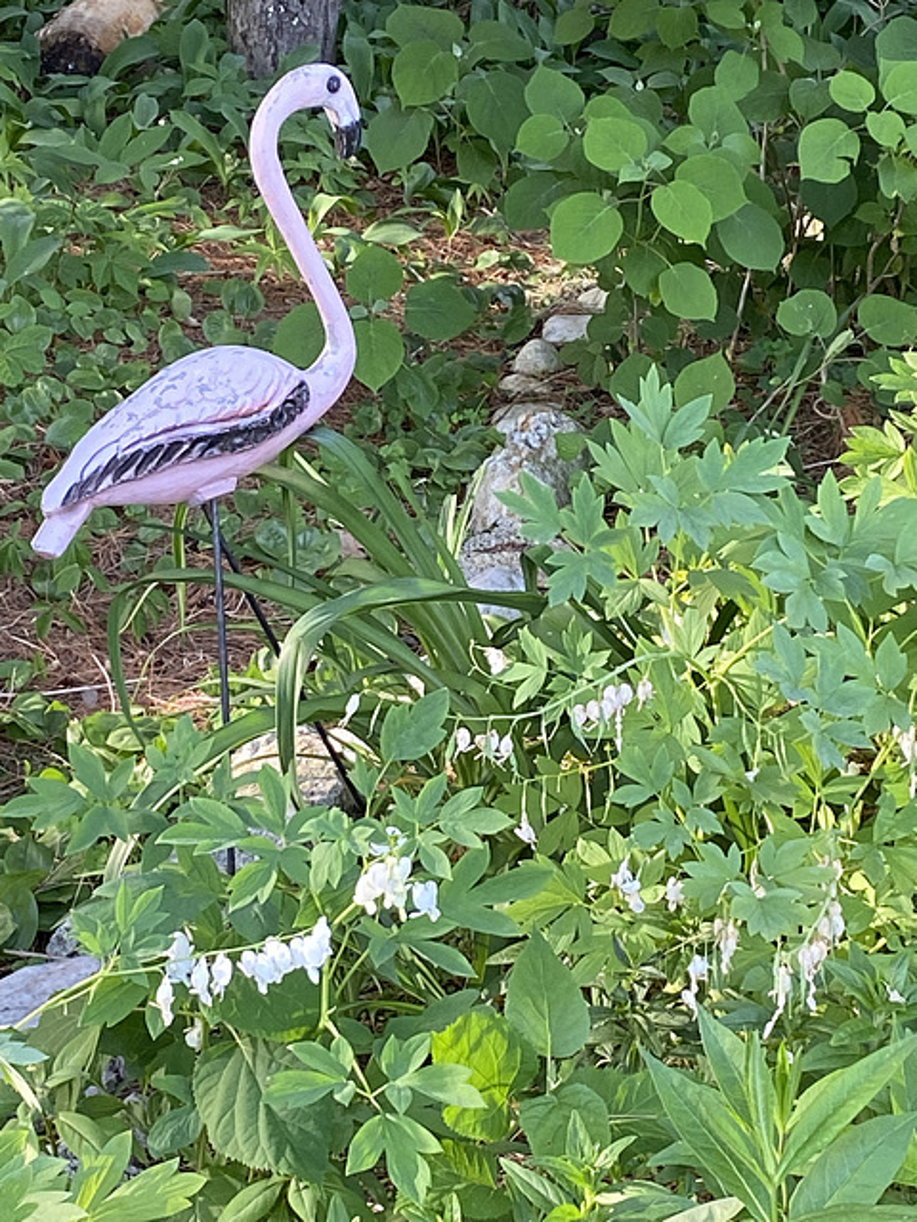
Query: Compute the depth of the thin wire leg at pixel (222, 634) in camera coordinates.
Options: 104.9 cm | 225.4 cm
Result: 225.4 cm
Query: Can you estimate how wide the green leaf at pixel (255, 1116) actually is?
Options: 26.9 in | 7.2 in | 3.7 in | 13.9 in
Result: 3.7 in
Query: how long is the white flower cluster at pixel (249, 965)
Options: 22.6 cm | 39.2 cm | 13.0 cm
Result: 13.0 cm
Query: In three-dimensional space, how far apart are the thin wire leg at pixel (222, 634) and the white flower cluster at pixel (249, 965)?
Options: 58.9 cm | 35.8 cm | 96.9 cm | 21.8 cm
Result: 58.9 cm
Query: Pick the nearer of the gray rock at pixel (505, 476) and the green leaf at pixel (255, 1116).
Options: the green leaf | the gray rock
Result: the green leaf
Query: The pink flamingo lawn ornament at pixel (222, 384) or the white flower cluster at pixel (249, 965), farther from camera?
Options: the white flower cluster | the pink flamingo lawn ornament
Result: the pink flamingo lawn ornament
